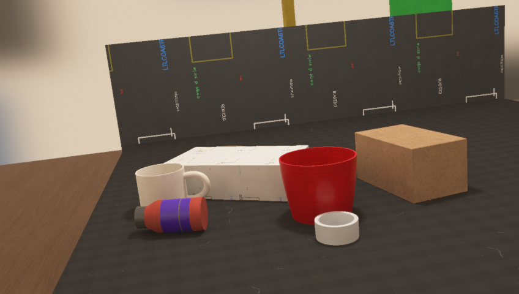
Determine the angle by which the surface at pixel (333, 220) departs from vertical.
0°
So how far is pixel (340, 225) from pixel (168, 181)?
26.0 centimeters
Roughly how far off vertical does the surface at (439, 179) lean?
0°
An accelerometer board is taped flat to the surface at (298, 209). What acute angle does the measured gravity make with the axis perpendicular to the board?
79°
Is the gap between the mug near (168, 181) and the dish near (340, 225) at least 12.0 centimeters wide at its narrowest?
yep
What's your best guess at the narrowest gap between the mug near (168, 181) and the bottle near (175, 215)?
3.5 centimeters
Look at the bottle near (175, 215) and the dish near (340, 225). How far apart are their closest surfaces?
14.8 centimeters
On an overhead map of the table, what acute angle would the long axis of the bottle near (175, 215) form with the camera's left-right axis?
5°
